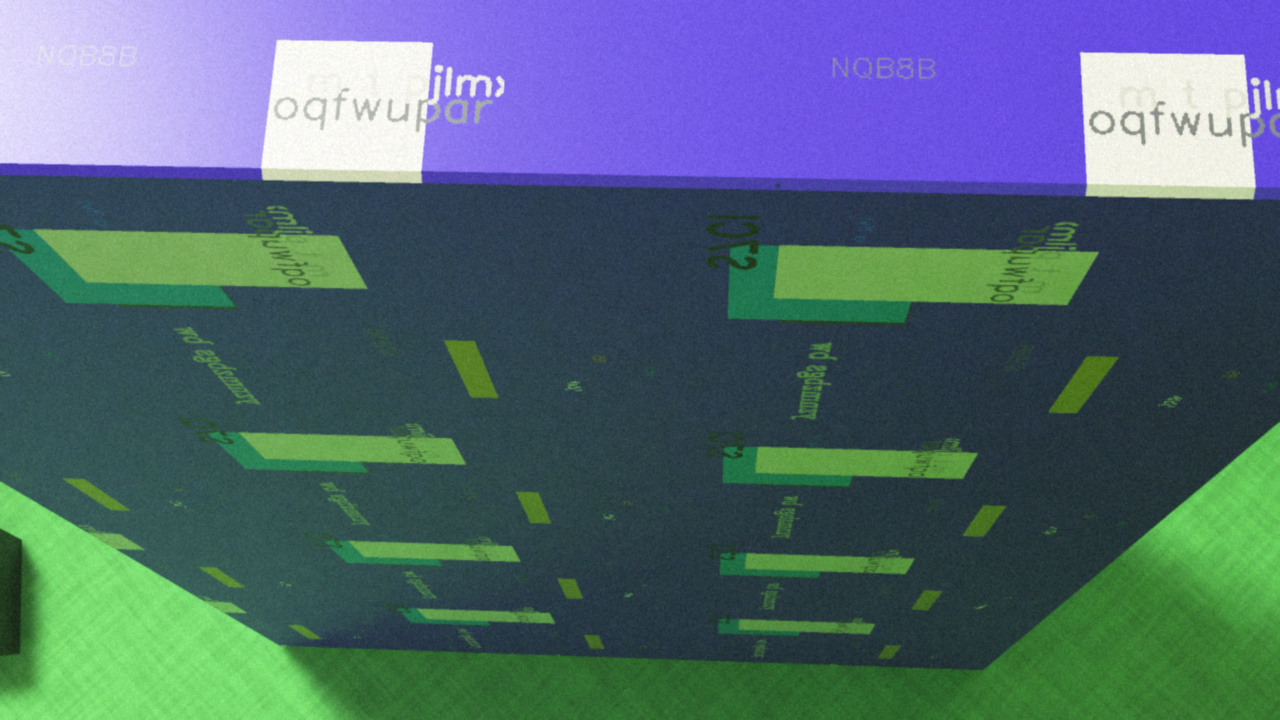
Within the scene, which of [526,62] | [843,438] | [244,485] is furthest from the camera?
[244,485]

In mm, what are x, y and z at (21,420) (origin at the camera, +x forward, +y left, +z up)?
(226, 86, -8)

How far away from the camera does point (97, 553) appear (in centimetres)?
44.4

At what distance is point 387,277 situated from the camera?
16.7cm

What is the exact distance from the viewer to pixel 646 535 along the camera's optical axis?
282mm

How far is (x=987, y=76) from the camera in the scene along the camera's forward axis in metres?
0.145

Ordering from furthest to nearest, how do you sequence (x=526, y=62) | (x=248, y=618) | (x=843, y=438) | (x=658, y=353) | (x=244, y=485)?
(x=248, y=618)
(x=244, y=485)
(x=843, y=438)
(x=658, y=353)
(x=526, y=62)

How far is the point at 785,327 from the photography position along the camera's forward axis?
0.581 ft

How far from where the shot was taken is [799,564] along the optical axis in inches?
11.84

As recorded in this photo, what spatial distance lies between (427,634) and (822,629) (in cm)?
10.0

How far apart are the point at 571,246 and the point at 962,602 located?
0.649 ft

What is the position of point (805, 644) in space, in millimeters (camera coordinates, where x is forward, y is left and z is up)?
(394, -40, -69)

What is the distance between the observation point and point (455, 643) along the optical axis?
1.364ft

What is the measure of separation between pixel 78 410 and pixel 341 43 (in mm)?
94

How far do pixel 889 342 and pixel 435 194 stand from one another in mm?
59

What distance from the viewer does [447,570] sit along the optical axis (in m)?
0.321

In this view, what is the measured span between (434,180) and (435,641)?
28.5 cm

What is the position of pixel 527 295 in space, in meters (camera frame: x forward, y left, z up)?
(0.171, 0.012, 0.007)

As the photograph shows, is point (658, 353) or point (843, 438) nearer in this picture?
point (658, 353)

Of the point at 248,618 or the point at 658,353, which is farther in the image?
the point at 248,618

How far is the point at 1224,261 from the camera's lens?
0.154m
